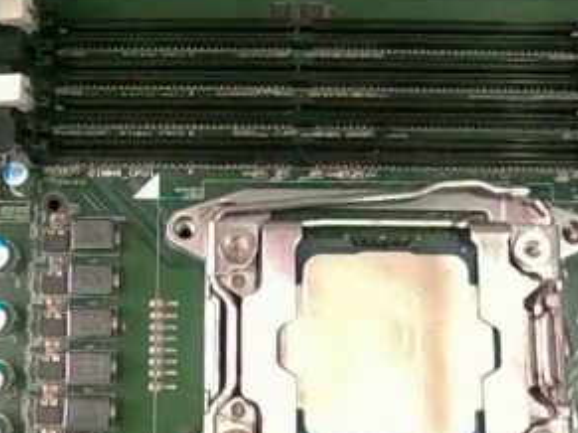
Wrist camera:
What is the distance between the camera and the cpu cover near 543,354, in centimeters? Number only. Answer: 18.7
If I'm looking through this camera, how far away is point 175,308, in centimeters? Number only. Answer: 18.6
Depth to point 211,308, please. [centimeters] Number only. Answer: 18.3
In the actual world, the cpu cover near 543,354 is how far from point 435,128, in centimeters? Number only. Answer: 5.9
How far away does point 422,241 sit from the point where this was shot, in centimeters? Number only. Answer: 19.3
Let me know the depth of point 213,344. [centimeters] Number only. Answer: 18.1
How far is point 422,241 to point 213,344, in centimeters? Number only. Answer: 5.5
